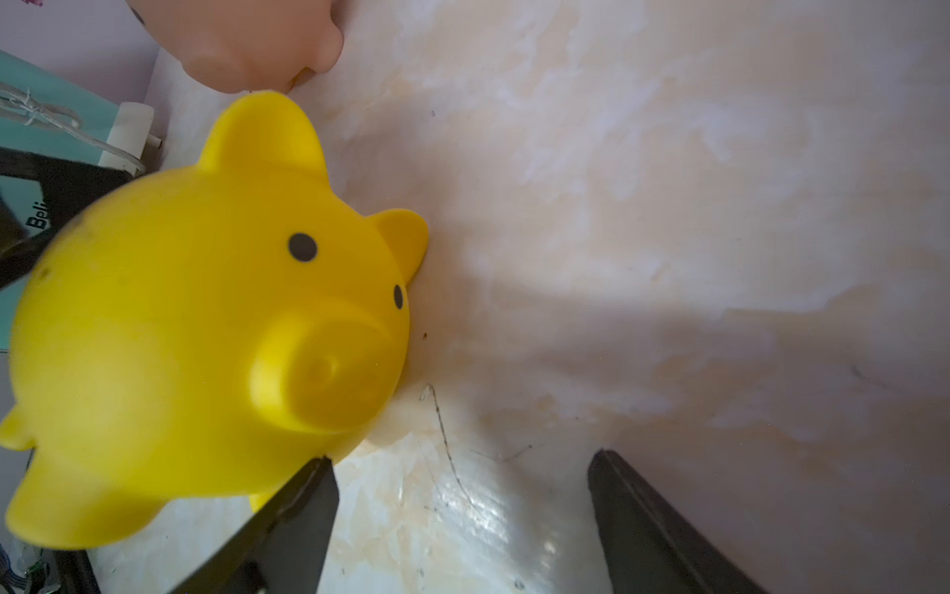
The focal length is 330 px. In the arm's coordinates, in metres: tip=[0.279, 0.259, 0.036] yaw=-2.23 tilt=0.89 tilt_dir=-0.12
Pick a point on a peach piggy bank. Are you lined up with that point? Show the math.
Peach piggy bank: at (242, 44)
Where the gripper would land if lowered vertically: (505, 459)
Offset right in the image ≈ -0.119 m
Offset up in the image ≈ 0.186 m
Image right, in the arm's axes = (cos(yaw), sin(yaw)) = (cos(-2.23), sin(-2.23)) = (-0.612, -0.790)
Image up, in the arm's axes = (-sin(yaw), cos(yaw)) = (0.790, -0.612)
Move = offset right × image right + offset up × image up = -0.119 × (-0.612, -0.790) + 0.186 × (0.790, -0.612) = (0.220, -0.020) m
Target = tip + move = (0.279, 0.259) + (0.220, -0.020) = (0.499, 0.239) m
Length of the move = √(0.220² + (-0.020)²) = 0.221 m
Lined up (within 0.02 m)? 0.221 ≥ 0.02, so no
